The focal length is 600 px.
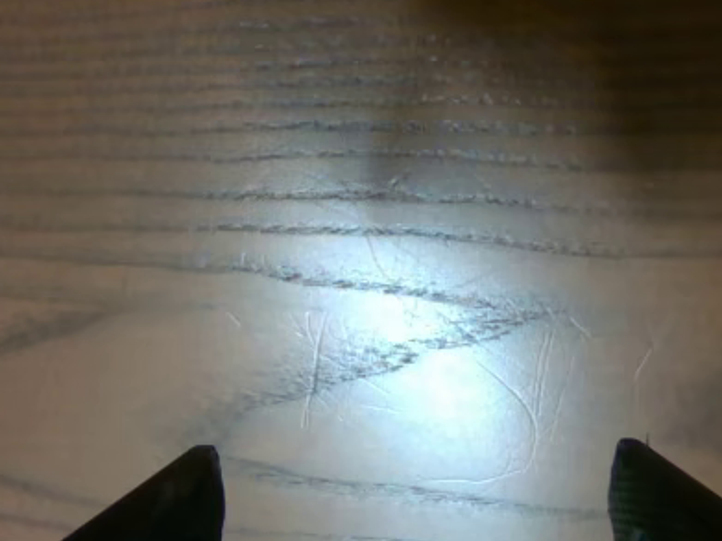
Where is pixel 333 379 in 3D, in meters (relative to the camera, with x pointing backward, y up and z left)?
(-0.157, -0.028, 0.007)

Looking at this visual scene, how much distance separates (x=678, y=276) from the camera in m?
0.13

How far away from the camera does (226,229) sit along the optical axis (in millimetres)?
145

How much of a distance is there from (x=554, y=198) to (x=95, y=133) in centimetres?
10.4

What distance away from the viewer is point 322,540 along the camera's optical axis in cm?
18.3

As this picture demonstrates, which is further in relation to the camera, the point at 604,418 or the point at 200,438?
the point at 200,438

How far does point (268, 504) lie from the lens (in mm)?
181

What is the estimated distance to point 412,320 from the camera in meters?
0.15

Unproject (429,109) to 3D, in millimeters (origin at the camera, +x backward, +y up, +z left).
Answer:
(-124, 33, -14)

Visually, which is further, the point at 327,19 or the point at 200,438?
the point at 200,438

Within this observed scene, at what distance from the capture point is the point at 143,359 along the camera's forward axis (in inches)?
6.54

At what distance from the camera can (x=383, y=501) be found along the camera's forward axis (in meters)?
0.17

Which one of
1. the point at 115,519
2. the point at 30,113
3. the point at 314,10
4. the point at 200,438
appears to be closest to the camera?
the point at 115,519

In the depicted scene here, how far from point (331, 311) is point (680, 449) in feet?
0.31

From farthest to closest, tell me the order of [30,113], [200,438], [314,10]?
[200,438], [30,113], [314,10]

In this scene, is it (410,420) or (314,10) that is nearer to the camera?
(314,10)

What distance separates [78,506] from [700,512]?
18.8 centimetres

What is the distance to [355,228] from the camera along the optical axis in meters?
0.14

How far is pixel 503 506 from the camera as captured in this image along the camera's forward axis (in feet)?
0.54

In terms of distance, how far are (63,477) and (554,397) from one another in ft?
0.49

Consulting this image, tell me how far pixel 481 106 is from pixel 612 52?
0.089ft

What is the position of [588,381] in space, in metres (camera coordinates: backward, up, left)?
(-0.143, -0.027, -0.056)

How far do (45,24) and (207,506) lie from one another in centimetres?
10.6
